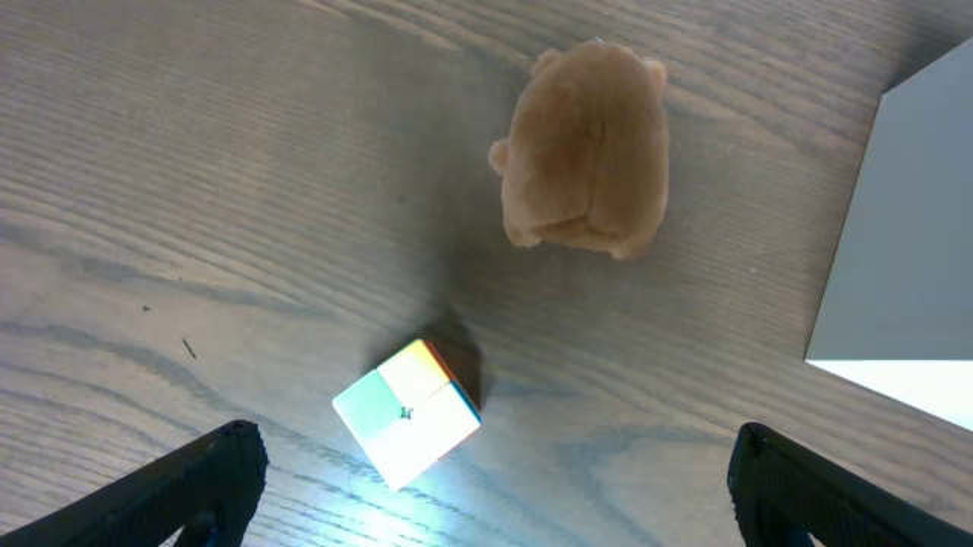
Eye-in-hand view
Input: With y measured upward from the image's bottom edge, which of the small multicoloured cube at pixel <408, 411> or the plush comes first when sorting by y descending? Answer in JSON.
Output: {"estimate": "the plush"}
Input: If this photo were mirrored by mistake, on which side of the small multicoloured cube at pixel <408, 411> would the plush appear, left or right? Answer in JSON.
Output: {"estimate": "left"}
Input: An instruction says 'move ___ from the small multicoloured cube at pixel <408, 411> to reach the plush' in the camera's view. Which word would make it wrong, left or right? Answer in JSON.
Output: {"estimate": "left"}
